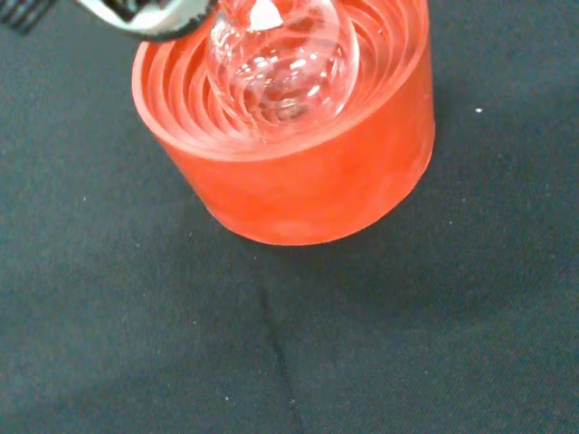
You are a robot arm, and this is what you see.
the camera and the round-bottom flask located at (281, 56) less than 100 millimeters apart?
No.
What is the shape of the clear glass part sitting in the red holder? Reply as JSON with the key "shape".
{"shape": "round"}
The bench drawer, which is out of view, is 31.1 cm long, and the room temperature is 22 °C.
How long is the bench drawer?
31.1 cm
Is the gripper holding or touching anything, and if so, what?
It seems to be at the clear glass object, but its grip is out of view
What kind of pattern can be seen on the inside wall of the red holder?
concentric stepped rings
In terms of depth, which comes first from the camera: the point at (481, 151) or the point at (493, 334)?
The point at (493, 334).
